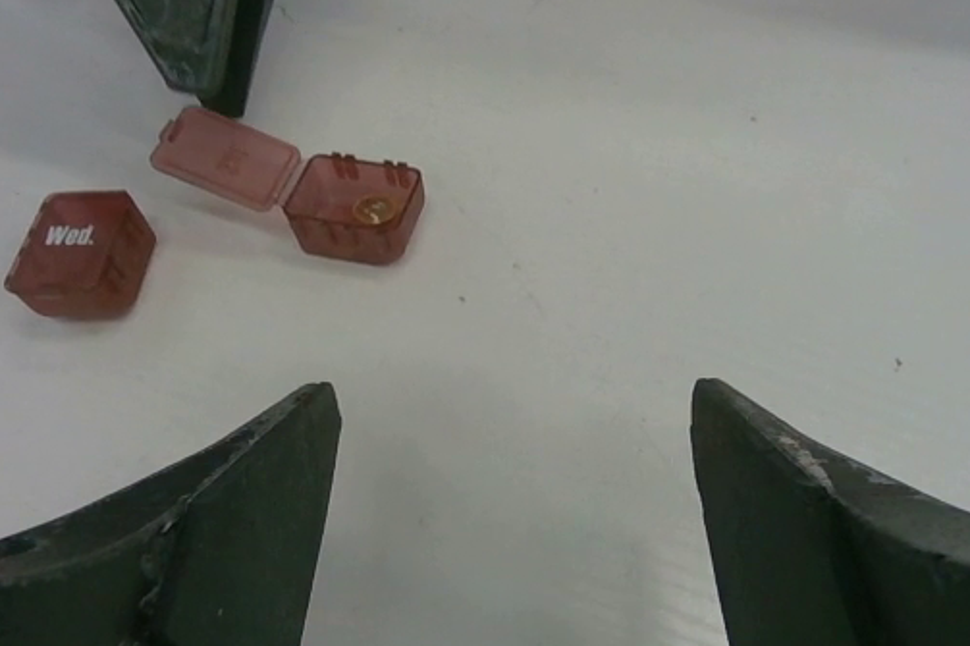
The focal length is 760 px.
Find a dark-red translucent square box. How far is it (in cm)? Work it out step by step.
Position in the image: (81, 261)
Edges: (58, 315), (116, 191)
Apparent span = √((116 - 58)² + (315 - 191)²) = 137 px
True span ≈ 4.1 cm
Distance from the camera = focal length × true span / apparent span = 760 × 4.1 / 137 = 22.7 cm
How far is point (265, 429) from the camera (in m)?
0.114
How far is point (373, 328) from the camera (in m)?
0.228
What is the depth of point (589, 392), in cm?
21.3
